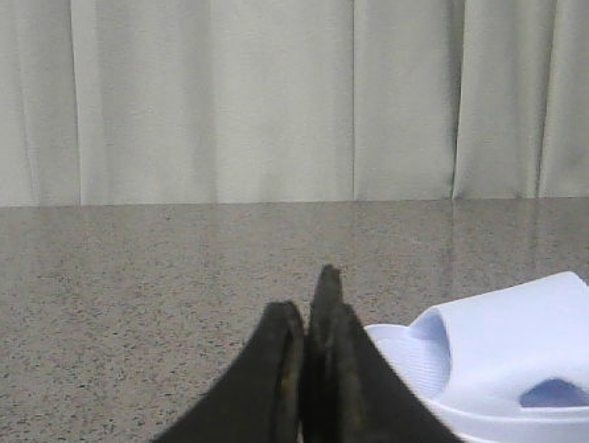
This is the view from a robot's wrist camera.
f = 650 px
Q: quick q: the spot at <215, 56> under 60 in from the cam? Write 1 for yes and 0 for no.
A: 1
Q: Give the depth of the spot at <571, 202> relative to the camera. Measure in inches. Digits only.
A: 29.1
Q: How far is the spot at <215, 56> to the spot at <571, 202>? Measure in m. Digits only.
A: 0.437
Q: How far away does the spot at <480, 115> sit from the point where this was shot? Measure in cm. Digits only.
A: 72.7
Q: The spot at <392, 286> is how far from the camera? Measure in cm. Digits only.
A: 49.5
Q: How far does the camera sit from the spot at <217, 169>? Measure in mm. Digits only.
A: 750
